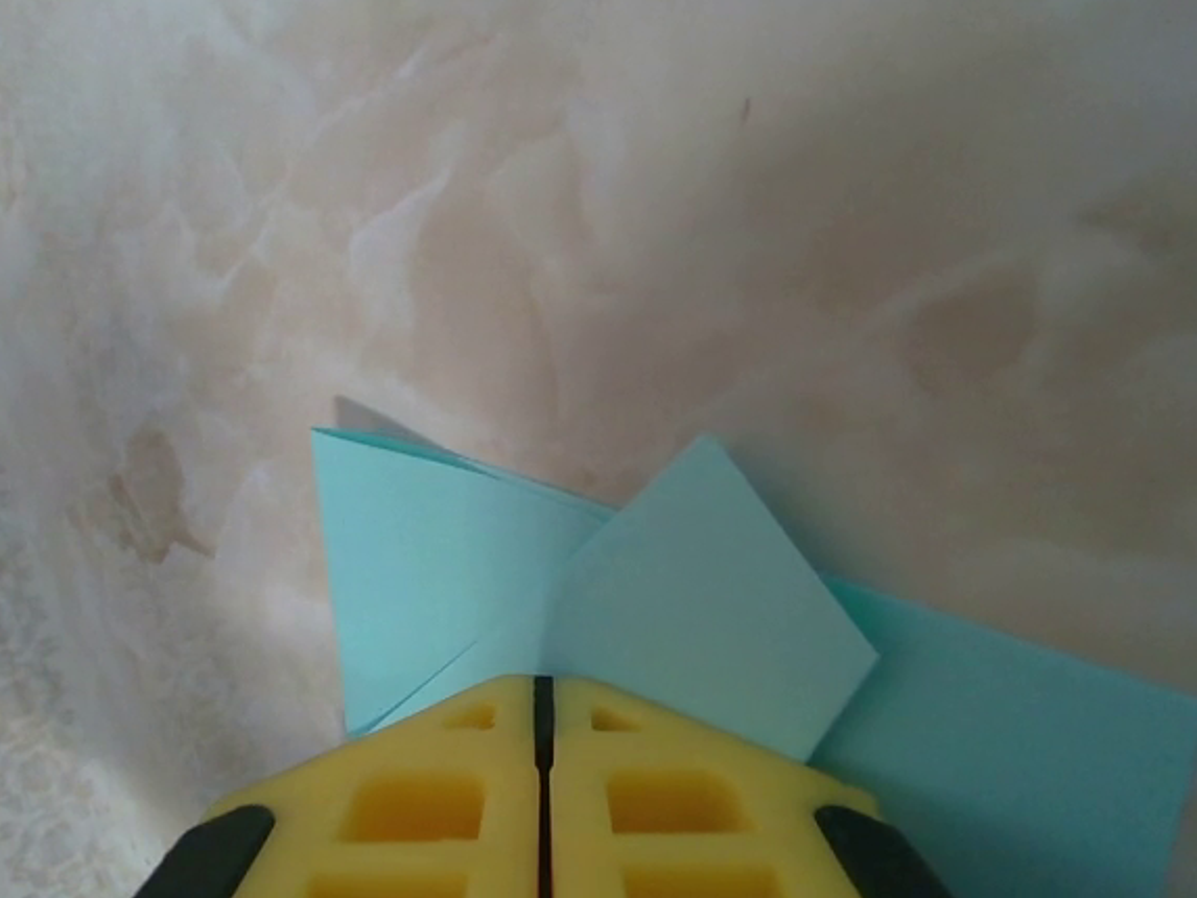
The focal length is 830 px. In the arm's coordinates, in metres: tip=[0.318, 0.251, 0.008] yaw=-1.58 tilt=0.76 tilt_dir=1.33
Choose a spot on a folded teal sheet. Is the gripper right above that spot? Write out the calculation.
Folded teal sheet: at (702, 598)
Where the gripper would land: (561, 711)
Error right in the image: about 0.018 m
Error up in the image: about 0.021 m
Image right, in the arm's axes = (cos(yaw), sin(yaw)) = (cos(-1.58), sin(-1.58)) = (-0.009, -1.000)
Image up, in the arm's axes = (-sin(yaw), cos(yaw)) = (1.000, -0.009)
Move = error right * image right + error up * image up = 0.018 * (-0.009, -1.000) + 0.021 * (1.000, -0.009) = (0.021, -0.018) m
New position = tip + move = (0.318, 0.251) + (0.021, -0.018) = (0.339, 0.233) m
Distance to move = sqrt(0.021^2 + (-0.018)^2) = 0.028 m
Lined up (within 0.02 m)? 0.028 >= 0.02, so no
